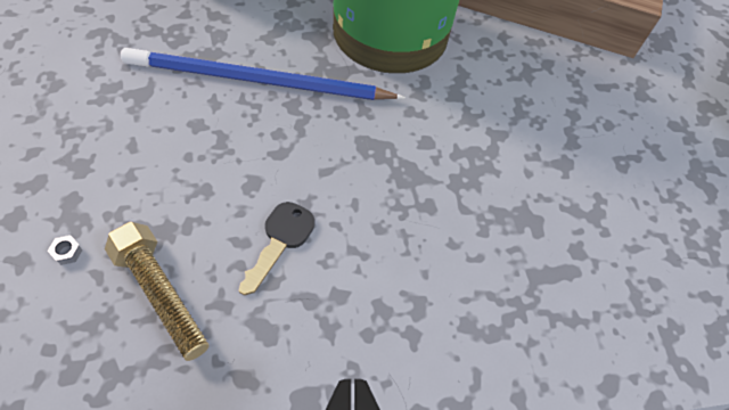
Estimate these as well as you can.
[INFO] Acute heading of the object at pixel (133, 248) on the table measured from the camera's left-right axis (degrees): 52 deg
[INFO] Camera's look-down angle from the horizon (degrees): 59 deg
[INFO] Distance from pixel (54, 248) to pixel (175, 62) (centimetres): 10.6 cm
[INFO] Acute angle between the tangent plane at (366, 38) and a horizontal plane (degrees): 90 deg
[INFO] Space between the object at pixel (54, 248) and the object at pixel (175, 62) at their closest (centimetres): 9.7 cm
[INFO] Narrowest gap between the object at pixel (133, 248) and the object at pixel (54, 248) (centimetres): 1.2 cm
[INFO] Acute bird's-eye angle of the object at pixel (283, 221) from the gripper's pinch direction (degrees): 62 deg
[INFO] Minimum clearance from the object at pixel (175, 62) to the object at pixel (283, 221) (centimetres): 6.5 cm
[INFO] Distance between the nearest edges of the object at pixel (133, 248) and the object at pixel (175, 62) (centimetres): 8.9 cm
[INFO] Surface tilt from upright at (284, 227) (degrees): 90 deg
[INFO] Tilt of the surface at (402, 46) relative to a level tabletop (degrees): 90 deg
